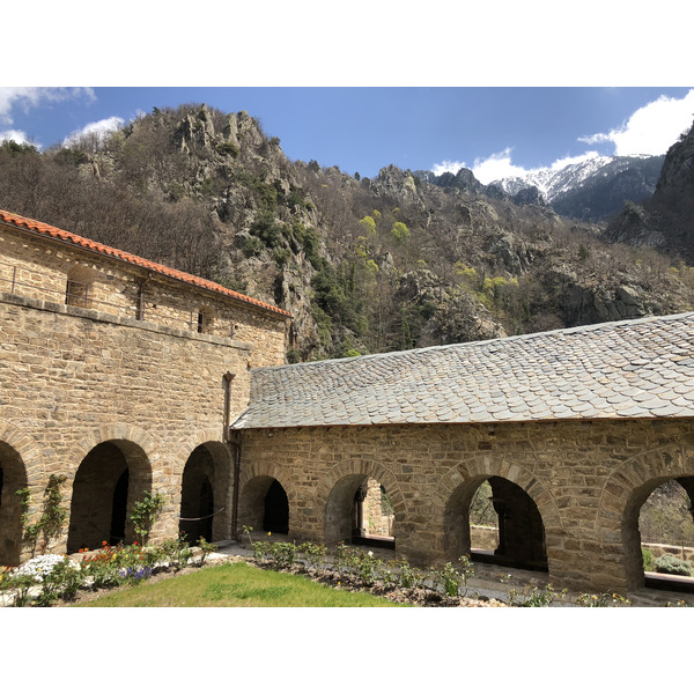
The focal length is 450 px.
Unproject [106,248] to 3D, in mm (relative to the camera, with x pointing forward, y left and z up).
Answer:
(14023, 7461, 3074)

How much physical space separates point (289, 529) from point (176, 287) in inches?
355

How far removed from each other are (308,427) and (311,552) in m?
2.81

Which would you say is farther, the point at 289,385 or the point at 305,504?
the point at 289,385

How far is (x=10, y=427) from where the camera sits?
26.9 ft

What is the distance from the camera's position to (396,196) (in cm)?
7356

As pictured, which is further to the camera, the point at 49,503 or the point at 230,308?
the point at 230,308

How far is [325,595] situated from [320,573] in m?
1.50

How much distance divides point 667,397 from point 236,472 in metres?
10.1

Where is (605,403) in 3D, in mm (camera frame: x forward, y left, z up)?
(7676, -4399, -954)

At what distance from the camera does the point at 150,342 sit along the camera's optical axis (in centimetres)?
1072

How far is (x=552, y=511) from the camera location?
808 centimetres

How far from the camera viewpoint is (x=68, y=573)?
7344 millimetres

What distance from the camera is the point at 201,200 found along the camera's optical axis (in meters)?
38.1

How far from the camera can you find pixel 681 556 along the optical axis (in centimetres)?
1379

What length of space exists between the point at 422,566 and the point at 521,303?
155 ft

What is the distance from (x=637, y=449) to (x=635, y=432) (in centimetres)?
28

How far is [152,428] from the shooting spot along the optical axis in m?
10.5

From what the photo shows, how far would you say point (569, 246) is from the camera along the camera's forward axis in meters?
57.6

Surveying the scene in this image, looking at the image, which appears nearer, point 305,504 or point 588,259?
point 305,504

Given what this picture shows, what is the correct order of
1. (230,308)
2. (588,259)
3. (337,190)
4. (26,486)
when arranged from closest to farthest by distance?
(26,486)
(230,308)
(588,259)
(337,190)

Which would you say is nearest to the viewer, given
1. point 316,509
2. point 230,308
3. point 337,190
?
point 316,509

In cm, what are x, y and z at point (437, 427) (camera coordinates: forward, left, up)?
(943, -190, -168)
